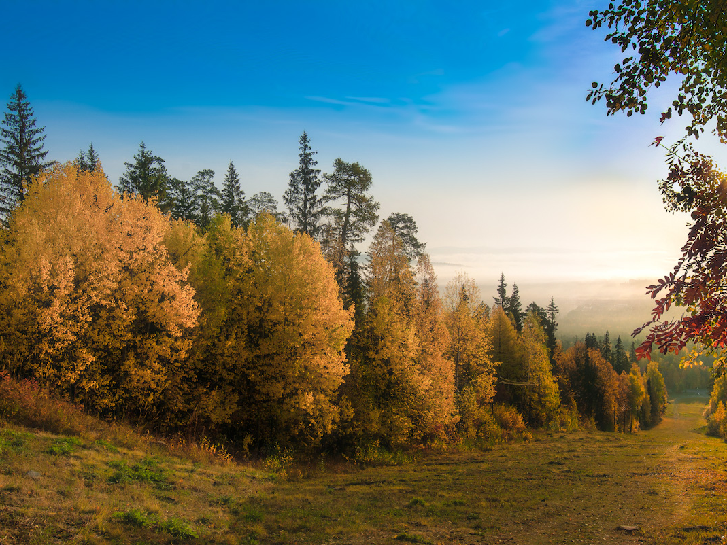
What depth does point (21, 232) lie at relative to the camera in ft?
59.0

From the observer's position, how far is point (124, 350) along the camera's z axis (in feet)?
66.5

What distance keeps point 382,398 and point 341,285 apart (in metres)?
12.8

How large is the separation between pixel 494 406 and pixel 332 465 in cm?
2099

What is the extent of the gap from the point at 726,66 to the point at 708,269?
2580 millimetres

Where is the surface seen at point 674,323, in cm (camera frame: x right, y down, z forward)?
(256, 42, 324)

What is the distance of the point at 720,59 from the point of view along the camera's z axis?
4.30 metres

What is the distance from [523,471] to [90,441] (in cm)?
1968

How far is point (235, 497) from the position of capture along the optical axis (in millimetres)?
13484

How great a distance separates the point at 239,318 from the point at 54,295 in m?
7.63

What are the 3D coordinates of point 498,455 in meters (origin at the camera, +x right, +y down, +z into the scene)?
(9.32, 12.49, 28.23)

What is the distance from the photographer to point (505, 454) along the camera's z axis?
28463 millimetres

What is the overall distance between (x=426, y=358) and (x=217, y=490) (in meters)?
16.4

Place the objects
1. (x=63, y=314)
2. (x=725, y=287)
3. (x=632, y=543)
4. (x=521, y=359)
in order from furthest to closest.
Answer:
(x=521, y=359) > (x=63, y=314) > (x=632, y=543) > (x=725, y=287)

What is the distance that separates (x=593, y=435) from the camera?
42.2 metres

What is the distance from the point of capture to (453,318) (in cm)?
3406

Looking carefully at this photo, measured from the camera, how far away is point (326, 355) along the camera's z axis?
21602mm

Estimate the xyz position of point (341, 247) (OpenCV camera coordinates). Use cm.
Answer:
(-177, -219, 3842)

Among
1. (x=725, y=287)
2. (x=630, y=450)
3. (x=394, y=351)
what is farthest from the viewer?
(x=630, y=450)

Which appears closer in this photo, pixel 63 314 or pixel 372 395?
pixel 63 314

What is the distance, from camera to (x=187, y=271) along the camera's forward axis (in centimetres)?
2030

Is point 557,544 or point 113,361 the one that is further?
point 113,361

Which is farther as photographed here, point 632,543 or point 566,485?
point 566,485
